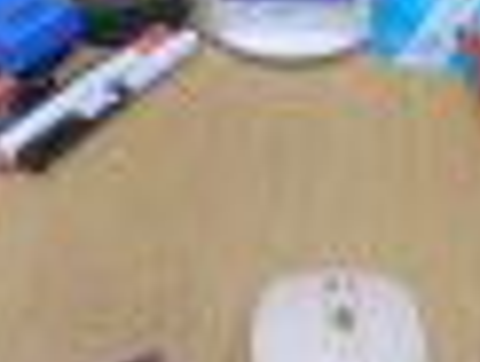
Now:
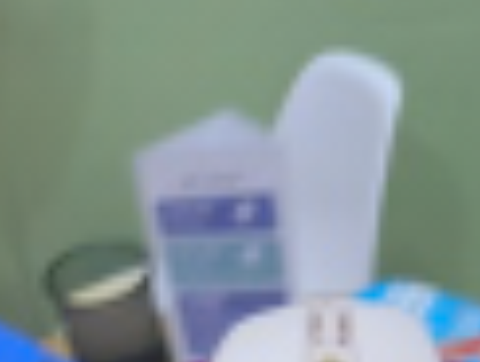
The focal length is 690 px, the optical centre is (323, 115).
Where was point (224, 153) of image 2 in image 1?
out of view
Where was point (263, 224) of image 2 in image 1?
out of view
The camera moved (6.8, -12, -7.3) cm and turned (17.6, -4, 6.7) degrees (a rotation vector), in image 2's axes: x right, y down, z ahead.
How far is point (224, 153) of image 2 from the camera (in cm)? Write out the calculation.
Match in image 1: out of view, so can't triangulate
Depth by eye: about 45.4 cm
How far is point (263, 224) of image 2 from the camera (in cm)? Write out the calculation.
Match in image 1: out of view, so can't triangulate
Depth by eye: about 46.7 cm
